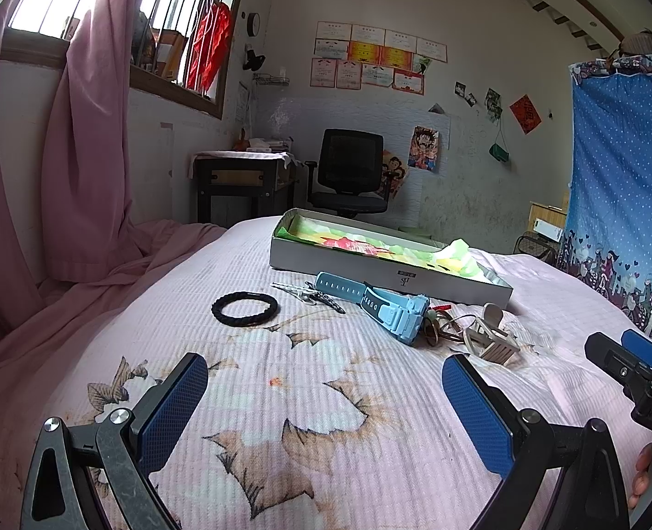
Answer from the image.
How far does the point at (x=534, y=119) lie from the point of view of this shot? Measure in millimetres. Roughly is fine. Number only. 1961
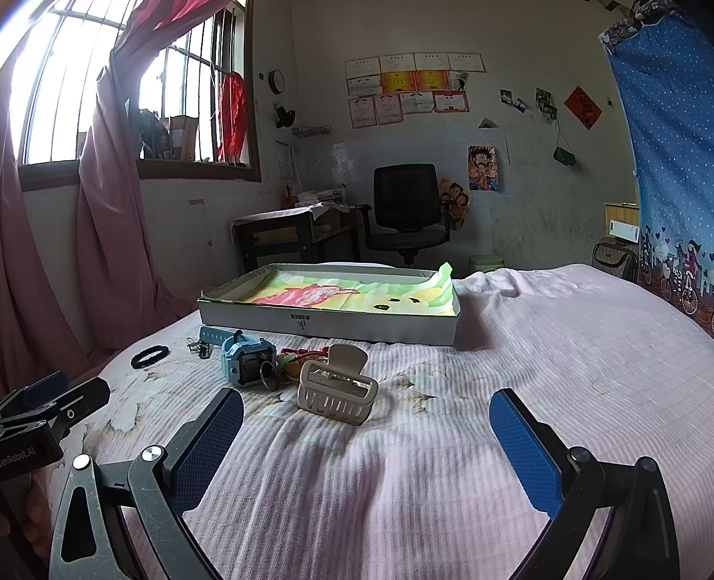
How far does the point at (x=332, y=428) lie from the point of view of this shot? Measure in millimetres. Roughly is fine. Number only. 184
